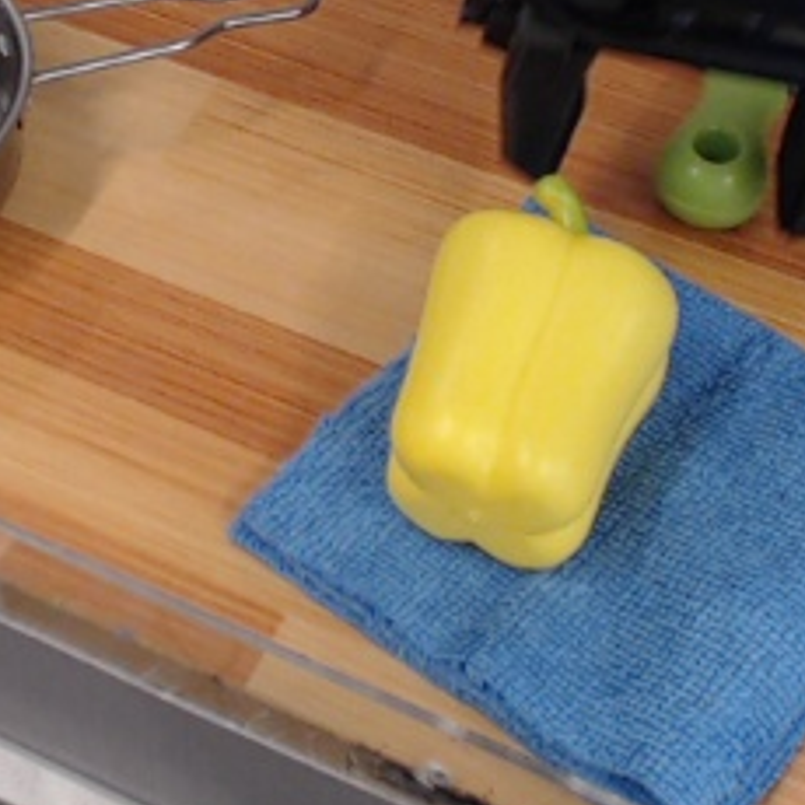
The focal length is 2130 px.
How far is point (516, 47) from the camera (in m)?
0.40
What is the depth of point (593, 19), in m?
0.40
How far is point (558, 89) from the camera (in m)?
0.41
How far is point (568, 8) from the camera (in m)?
0.40
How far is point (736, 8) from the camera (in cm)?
38.2
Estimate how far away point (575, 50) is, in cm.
39.5
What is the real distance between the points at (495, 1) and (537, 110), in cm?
2.4
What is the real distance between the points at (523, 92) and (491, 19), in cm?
1.5
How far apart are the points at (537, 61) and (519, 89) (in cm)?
0.9
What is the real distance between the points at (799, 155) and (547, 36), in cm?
7.5
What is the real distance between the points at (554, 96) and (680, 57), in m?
0.03
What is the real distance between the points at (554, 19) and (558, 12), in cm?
0.2
